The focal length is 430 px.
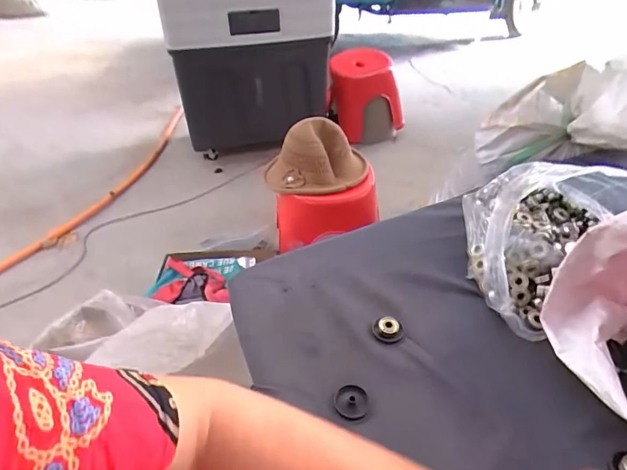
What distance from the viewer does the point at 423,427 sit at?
1.268 feet

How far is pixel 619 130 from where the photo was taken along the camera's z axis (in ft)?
2.156

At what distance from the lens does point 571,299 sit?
449 millimetres

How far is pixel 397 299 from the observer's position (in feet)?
1.654

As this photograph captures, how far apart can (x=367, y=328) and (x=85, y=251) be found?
113.9 cm

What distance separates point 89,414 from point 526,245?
1.572 feet

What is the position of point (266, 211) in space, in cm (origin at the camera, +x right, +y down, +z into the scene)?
(-15.8, -8.0, 142.3)

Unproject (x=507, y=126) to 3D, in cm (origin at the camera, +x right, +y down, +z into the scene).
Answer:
(36.2, -20.4, 79.7)

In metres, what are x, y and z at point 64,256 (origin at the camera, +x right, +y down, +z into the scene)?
(-0.762, 0.065, 1.305)

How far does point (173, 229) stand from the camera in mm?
1489

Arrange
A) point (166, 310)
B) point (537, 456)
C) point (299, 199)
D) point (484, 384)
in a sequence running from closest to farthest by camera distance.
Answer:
point (537, 456) → point (484, 384) → point (166, 310) → point (299, 199)

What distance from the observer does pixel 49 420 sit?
216 millimetres

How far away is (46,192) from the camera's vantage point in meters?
1.584

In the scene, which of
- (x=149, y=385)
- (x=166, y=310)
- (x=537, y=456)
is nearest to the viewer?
(x=149, y=385)

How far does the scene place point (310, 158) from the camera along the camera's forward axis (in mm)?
1071

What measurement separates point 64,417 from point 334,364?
0.263 m

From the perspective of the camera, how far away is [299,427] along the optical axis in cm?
30.4

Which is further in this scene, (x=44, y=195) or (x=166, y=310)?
(x=44, y=195)

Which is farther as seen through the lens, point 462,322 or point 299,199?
point 299,199

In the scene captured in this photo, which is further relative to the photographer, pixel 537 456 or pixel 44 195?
pixel 44 195

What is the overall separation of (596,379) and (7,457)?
429mm

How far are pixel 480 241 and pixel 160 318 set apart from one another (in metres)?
0.468

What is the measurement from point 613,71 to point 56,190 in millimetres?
1687
